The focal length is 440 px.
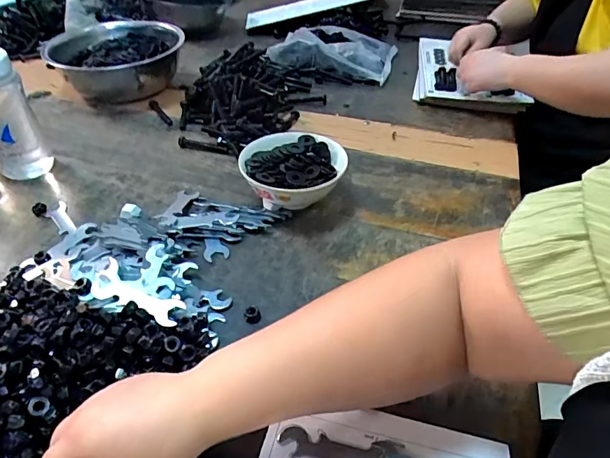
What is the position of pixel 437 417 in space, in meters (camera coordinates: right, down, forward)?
(0.118, 0.166, 0.390)

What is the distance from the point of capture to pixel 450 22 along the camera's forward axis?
133.5 centimetres

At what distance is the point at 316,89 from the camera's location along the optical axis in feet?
2.939

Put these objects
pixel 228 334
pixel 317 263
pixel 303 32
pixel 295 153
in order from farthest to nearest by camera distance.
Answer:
1. pixel 303 32
2. pixel 295 153
3. pixel 317 263
4. pixel 228 334

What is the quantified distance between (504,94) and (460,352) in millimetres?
644

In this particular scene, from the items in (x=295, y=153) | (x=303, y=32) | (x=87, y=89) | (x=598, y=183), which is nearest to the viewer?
(x=598, y=183)

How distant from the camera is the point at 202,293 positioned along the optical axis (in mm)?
476

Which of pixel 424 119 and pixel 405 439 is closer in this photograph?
pixel 405 439

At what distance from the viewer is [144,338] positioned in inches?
15.78

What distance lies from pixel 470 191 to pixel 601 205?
417 mm

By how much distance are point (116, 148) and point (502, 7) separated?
80.0 centimetres

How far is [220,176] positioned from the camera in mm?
652

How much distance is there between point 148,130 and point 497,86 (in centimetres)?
61.4

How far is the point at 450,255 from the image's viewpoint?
0.320 metres

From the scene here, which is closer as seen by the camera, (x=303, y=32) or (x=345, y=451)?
(x=345, y=451)

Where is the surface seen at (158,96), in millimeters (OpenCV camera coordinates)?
(-283, -255, 850)

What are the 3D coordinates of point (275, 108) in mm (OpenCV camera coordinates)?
(-52, -210, 771)

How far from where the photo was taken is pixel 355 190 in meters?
0.629

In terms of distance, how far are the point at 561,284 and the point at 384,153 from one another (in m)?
0.504

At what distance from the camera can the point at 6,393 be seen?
34.5 cm

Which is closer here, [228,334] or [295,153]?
[228,334]

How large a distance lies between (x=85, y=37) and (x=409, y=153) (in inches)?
26.01

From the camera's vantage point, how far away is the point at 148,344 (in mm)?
397
